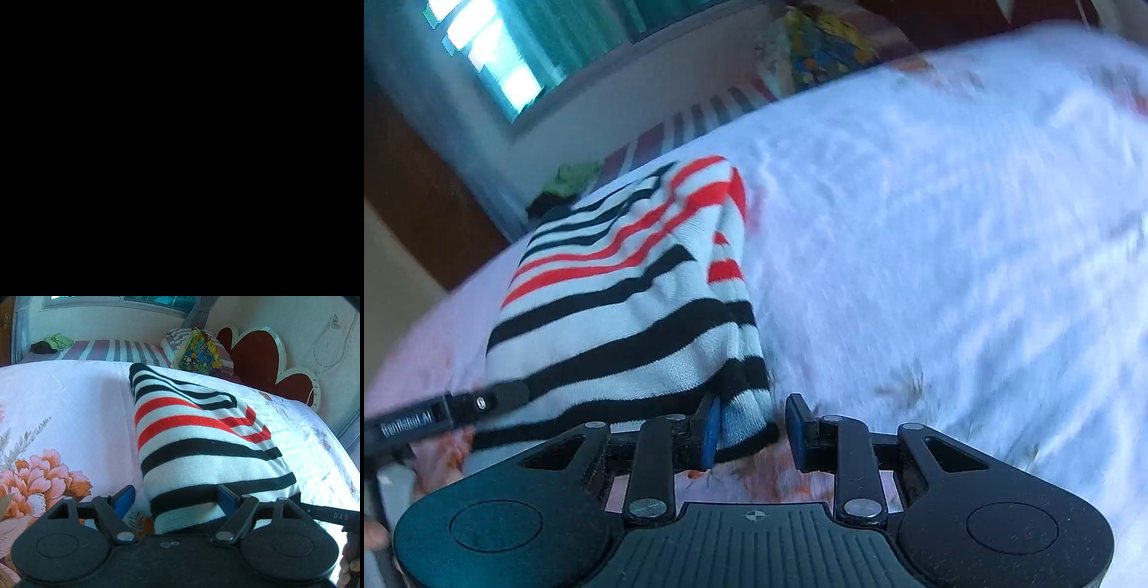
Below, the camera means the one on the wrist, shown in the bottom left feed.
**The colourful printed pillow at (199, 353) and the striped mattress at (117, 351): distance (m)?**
0.670 meters

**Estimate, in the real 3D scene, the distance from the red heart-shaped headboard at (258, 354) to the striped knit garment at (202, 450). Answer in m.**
1.491 meters

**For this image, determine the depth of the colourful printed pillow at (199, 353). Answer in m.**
1.128 meters

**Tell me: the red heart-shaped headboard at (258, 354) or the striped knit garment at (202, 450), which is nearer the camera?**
the striped knit garment

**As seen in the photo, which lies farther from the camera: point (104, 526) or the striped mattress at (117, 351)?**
the striped mattress at (117, 351)

